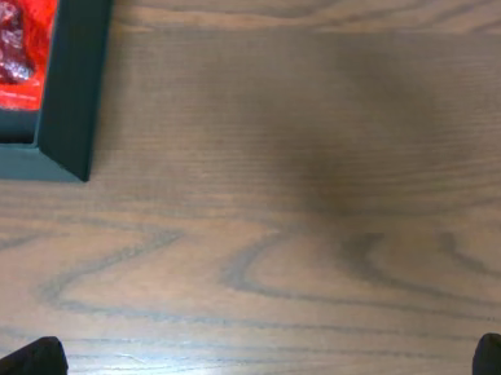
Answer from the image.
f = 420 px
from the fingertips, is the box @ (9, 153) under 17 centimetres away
no

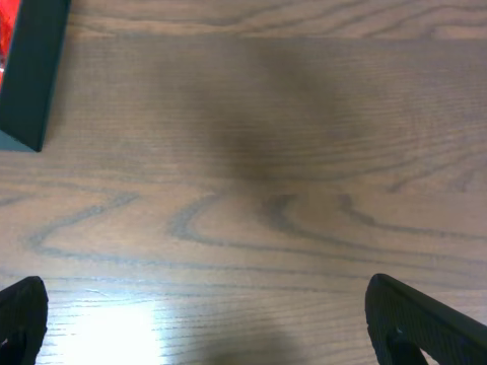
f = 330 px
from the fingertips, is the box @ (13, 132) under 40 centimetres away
yes

